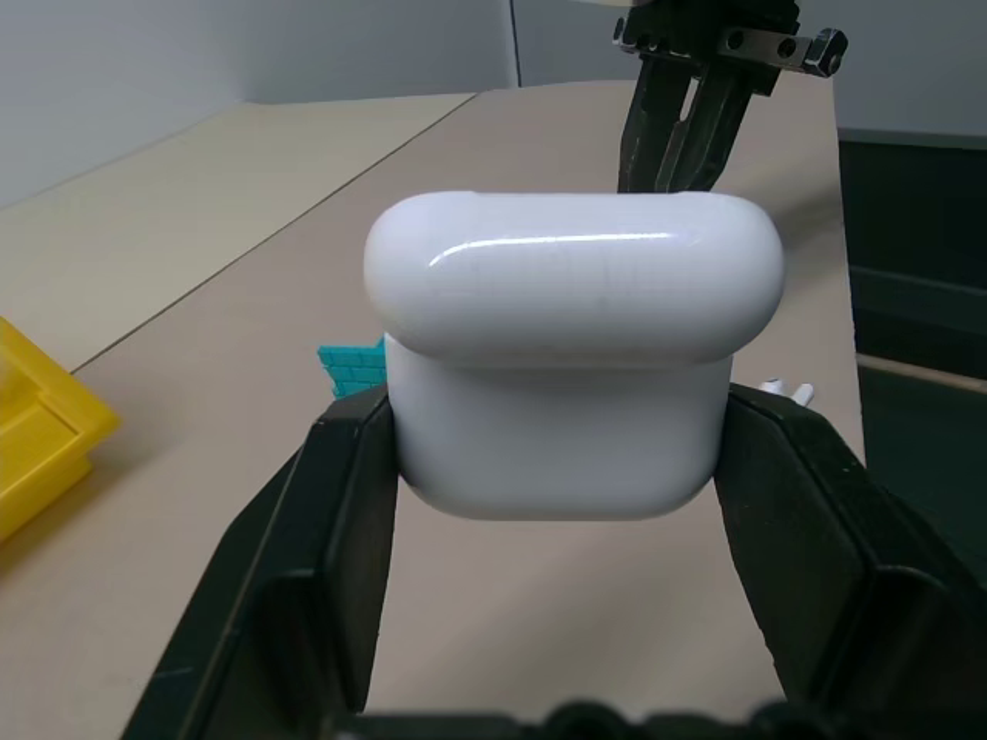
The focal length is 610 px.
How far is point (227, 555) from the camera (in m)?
0.063
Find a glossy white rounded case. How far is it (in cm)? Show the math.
Location: (576, 363)
Opposite edges: (386, 356), (731, 356)
Size in the image = 731 - 386 = 345 px
Actual size ~ 4.5 cm
Depth = focal length * actual size / size in the image = 610 * 4.5 / 345 = 8.0 cm
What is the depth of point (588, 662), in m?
0.158
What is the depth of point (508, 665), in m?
0.162
